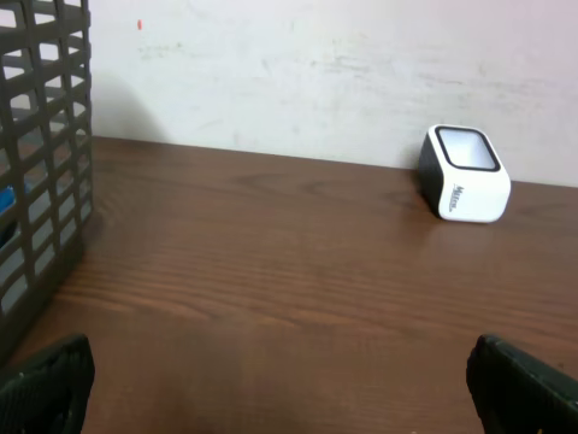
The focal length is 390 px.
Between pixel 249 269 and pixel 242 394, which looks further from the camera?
pixel 249 269

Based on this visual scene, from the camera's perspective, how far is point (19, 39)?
0.204 meters

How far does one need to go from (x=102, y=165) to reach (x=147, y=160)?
0.195ft

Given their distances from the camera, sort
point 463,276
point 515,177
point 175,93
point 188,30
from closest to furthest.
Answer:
point 463,276, point 188,30, point 175,93, point 515,177

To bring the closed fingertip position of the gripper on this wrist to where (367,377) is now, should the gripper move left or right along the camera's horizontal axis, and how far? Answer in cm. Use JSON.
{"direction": "right", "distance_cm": 6.2}

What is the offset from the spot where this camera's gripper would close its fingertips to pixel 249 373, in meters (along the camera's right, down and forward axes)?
(-0.025, 0.079, 0.186)

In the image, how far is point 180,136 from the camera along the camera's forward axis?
0.610m

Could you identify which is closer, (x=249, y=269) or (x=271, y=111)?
(x=249, y=269)

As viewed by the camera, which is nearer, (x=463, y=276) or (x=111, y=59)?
(x=463, y=276)

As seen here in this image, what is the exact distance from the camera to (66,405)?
8.8 centimetres

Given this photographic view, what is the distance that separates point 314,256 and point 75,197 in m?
0.230

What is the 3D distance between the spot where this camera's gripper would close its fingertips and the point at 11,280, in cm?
22.3

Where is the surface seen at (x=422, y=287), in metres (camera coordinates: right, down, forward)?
(0.129, 0.069, 0.385)

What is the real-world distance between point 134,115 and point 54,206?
1.165 ft

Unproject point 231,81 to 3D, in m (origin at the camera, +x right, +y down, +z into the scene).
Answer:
(-0.083, -0.197, 0.565)

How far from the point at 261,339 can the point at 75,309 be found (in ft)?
0.505

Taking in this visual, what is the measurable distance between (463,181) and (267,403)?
355 mm

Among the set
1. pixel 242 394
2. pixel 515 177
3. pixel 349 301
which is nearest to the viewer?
pixel 242 394

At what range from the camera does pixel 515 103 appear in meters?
0.580

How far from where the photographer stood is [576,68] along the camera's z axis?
55.4 centimetres

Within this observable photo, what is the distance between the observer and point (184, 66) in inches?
21.84

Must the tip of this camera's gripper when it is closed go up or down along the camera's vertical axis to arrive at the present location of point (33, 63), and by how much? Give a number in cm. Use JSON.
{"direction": "up", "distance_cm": 12.3}

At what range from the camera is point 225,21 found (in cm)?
52.4

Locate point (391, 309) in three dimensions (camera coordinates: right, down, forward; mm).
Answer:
(93, 83, 355)

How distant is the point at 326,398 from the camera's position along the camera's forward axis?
27.2cm

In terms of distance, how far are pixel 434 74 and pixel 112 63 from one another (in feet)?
1.509

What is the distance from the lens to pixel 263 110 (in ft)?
1.926
